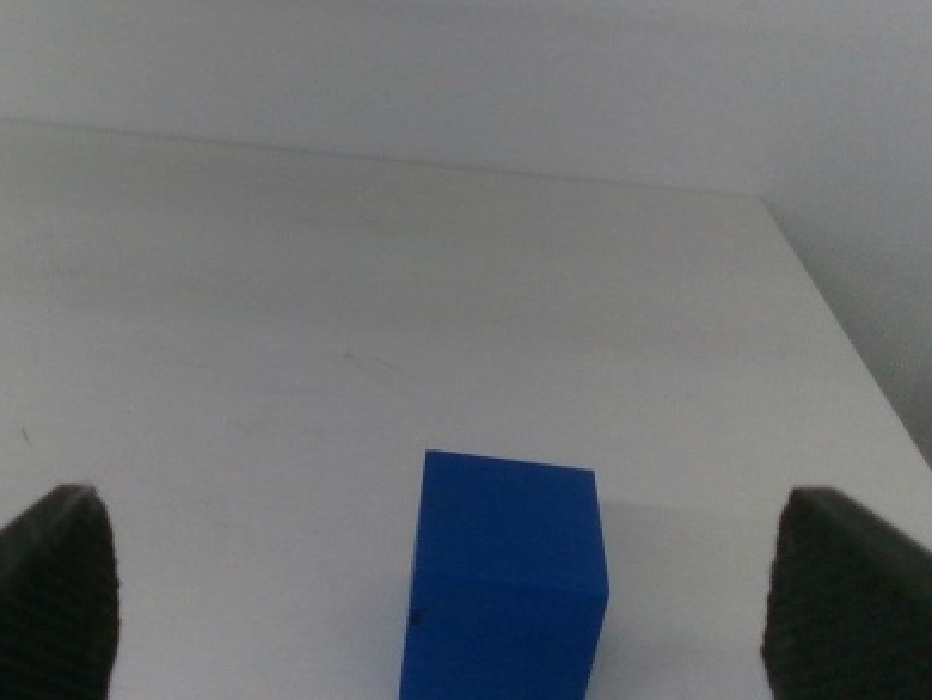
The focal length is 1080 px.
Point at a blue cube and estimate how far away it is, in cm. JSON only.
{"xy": [512, 579], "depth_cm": 26.3}
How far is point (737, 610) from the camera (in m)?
0.332
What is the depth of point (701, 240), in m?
0.587
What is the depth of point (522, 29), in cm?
61.4
